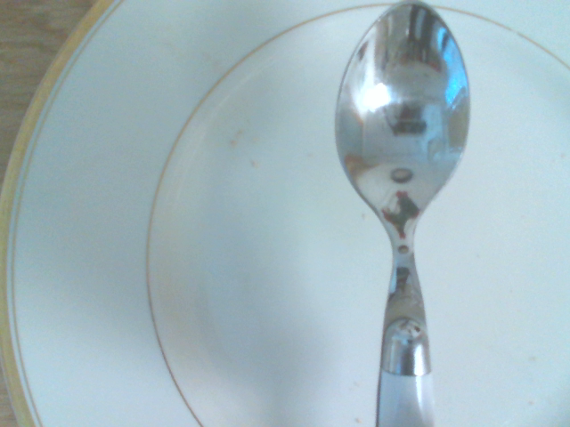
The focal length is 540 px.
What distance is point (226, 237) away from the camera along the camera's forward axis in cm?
17.9

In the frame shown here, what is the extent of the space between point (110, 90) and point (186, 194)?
0.04 meters

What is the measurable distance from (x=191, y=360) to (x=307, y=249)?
2.01 inches

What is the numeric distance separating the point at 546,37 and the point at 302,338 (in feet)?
0.43

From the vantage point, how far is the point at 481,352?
178 millimetres

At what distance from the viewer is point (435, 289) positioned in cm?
18.0

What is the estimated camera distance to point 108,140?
6.68 inches

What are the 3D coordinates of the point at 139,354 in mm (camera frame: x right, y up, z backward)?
(-44, -44, -163)

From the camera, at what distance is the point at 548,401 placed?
0.581 ft

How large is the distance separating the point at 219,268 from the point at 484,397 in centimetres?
9.5

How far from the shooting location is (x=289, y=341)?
0.17m

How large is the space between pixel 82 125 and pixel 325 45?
0.08m

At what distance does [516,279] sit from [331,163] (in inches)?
2.86

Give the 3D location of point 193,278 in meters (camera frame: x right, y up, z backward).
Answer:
(-0.030, -0.023, -0.176)

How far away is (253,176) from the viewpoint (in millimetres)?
181

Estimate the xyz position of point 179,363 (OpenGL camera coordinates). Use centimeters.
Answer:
(-3.3, -4.8, -16.9)

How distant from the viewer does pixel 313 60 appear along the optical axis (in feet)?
0.61

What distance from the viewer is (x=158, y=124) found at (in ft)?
0.57
